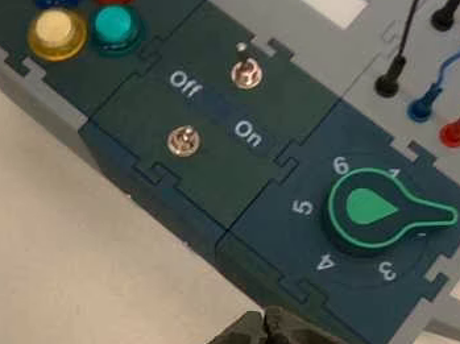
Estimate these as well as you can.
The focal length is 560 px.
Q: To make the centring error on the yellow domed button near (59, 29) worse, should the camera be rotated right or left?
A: right
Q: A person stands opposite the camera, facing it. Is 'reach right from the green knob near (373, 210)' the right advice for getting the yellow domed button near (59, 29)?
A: yes
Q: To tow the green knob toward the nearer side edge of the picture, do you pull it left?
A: no
